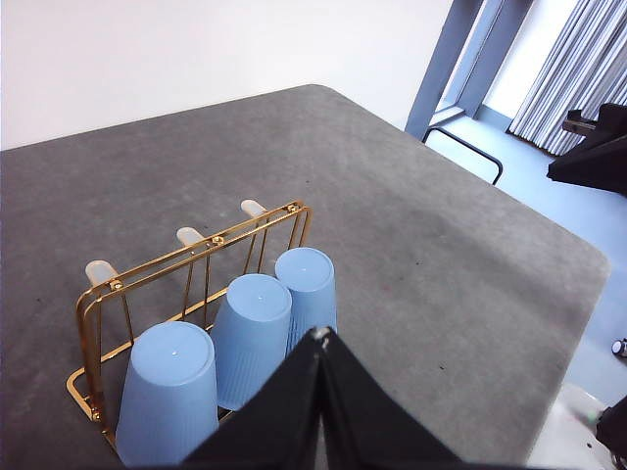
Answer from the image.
**Estimate how far from the lens pixel (353, 230) is. Measure in cm.**
Approximately 74.2 centimetres

**Estimate how far from the lens pixel (97, 440) is. Measure in cm.**
Approximately 40.7 centimetres

**Estimate how far from the lens pixel (231, 345) is. Measure in cm.**
Approximately 37.2 centimetres

**Estimate how far from the lens pixel (124, 211) is. Measure in cm.**
Approximately 64.0 centimetres

**Estimate how far from the lens pixel (517, 207) is. Measure in cm.**
Approximately 93.9 centimetres

**Estimate how far from the lens pixel (451, 385) is. Measure in cm.**
Approximately 55.3 centimetres

